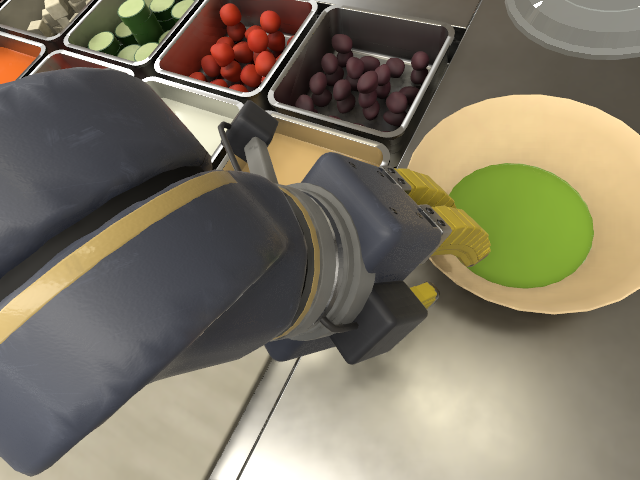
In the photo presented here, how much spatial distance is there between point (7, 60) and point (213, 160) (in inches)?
18.54

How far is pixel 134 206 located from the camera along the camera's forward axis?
84 millimetres

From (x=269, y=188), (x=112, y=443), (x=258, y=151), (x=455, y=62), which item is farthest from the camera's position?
(x=455, y=62)

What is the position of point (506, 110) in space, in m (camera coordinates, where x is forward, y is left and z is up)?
(0.358, -0.163, 0.113)

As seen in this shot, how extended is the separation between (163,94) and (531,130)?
43.9 centimetres

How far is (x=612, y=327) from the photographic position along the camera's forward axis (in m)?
0.316

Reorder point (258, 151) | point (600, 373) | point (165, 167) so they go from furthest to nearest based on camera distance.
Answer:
point (600, 373), point (258, 151), point (165, 167)

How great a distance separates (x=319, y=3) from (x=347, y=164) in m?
0.462

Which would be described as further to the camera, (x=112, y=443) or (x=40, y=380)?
(x=112, y=443)

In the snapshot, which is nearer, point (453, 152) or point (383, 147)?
point (453, 152)

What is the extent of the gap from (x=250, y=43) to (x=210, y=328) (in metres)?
0.514

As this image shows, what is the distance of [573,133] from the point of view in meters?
0.348

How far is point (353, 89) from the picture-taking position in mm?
520

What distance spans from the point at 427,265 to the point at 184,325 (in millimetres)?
307

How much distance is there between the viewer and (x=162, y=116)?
0.104 m

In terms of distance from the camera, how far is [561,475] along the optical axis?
0.930 ft

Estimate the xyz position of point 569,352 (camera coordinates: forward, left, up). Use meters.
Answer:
(0.314, -0.191, -0.086)

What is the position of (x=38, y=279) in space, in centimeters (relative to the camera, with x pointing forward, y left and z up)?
(7.5, 5.1, -0.7)

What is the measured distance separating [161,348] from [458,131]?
34.3cm

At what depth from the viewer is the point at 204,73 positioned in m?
0.598

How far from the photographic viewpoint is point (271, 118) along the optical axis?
237mm

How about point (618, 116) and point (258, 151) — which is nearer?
point (258, 151)

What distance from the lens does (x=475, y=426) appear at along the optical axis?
1.000 feet
